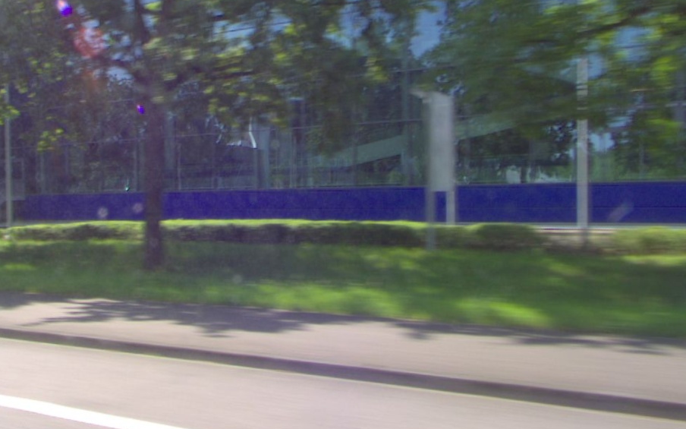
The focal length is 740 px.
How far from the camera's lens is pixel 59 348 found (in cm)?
814

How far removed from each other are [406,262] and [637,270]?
4.65 m

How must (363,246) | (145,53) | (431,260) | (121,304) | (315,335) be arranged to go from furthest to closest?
(363,246), (431,260), (145,53), (121,304), (315,335)

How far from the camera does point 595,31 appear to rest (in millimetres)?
12579

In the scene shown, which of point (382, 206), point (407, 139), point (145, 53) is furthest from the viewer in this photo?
point (407, 139)

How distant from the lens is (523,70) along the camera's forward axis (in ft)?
52.9

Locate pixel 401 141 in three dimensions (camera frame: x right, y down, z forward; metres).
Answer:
(3.77, -4.68, 51.31)

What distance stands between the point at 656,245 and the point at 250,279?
993cm

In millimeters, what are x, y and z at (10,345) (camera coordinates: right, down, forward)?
(-3828, 1465, 8110)

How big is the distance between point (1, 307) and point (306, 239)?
39.3ft

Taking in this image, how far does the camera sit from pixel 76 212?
43.5 meters

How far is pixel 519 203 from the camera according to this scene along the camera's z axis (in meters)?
33.6

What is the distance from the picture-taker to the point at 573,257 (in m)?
18.7

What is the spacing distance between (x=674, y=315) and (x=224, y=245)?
525 inches

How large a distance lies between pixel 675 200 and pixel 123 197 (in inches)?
1080

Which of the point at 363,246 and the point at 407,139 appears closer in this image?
the point at 363,246

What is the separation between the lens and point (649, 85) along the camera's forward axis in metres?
15.4

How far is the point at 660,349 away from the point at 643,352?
0.90 feet

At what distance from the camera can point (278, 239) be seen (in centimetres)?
2187

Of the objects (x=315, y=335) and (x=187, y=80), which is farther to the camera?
(x=187, y=80)

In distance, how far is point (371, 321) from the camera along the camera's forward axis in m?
9.27

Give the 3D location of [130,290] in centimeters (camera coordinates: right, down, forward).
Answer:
(-331, 115, 1132)

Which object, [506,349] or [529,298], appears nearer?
[506,349]
